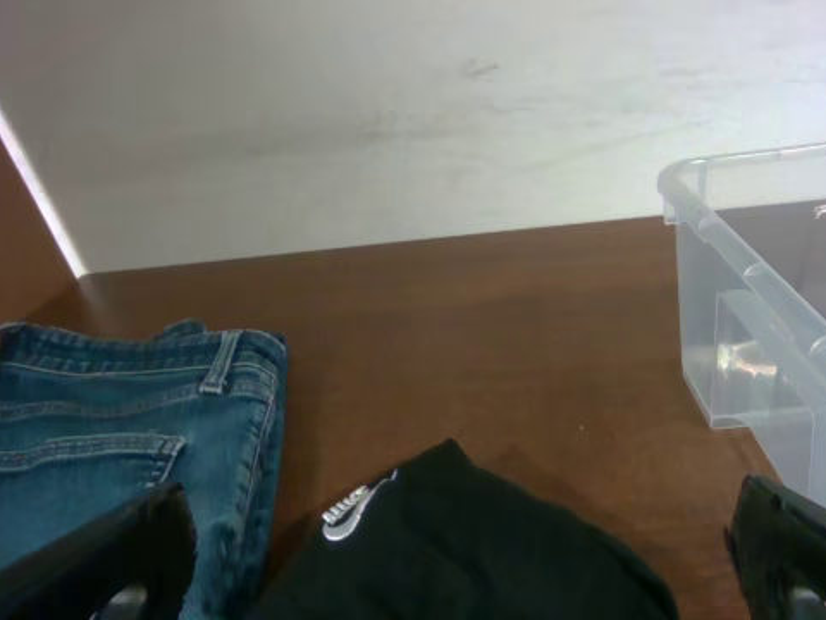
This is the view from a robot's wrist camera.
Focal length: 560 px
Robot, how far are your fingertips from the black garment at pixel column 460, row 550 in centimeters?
15.1 centimetres
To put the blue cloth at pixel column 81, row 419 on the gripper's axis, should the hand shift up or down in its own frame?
down
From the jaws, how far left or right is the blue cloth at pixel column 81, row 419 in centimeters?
left: 24.0 centimetres
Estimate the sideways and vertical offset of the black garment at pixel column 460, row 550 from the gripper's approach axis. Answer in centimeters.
left: 0.3 centimetres and down: 11.9 centimetres
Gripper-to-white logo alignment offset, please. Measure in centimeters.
left: 5.4 centimetres and down: 11.3 centimetres
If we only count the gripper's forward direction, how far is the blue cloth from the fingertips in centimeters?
20.8 centimetres
